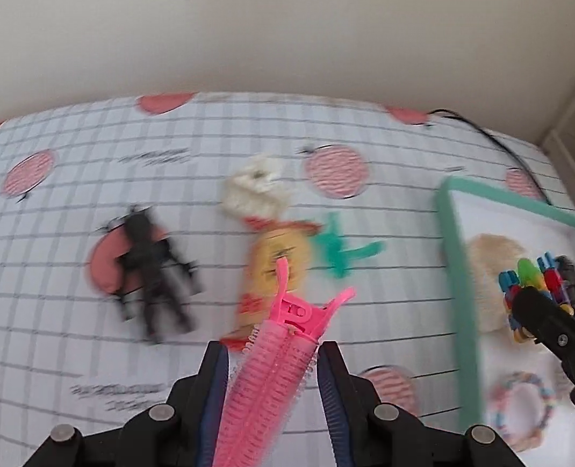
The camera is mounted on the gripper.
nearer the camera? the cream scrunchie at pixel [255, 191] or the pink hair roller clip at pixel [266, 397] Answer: The pink hair roller clip is closer to the camera.
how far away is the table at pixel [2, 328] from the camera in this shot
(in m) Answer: The camera is 0.184 m from the table at pixel [2, 328].
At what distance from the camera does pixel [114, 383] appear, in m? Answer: The depth is 0.180 m.
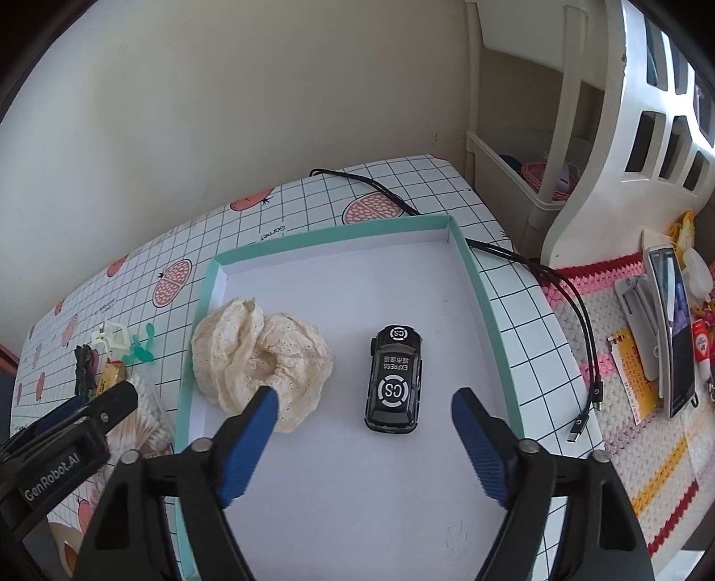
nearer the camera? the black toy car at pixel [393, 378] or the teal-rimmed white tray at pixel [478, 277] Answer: The black toy car is closer to the camera.
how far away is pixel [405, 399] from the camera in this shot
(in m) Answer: The camera is 0.155 m from pixel [405, 399].
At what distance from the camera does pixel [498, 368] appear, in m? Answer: The depth is 0.172 m.
